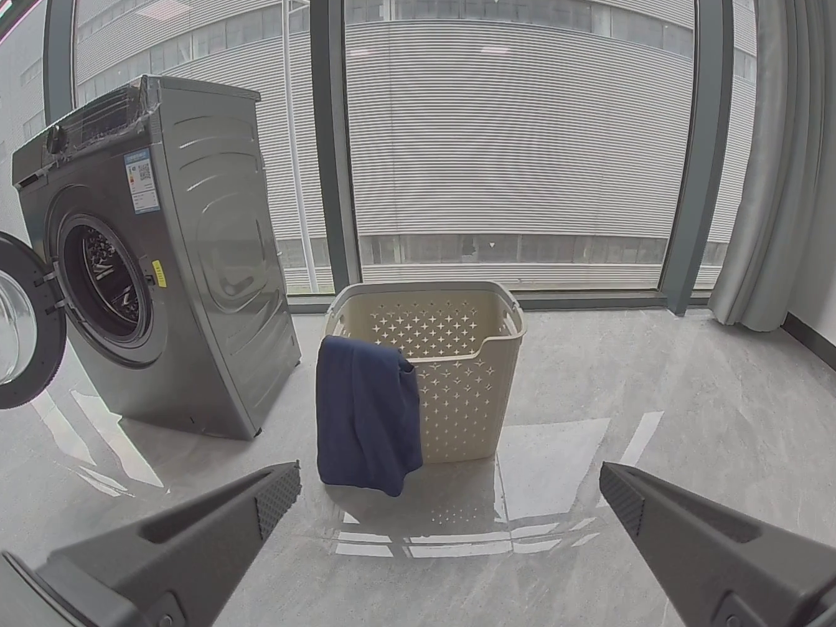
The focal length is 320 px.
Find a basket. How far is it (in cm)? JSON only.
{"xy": [459, 332], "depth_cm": 81.2}
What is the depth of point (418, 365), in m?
0.55
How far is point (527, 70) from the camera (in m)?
1.00
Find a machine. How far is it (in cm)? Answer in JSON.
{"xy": [152, 262], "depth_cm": 48.7}
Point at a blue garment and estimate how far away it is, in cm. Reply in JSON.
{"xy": [368, 395], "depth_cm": 52.5}
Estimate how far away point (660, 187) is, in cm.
121.9
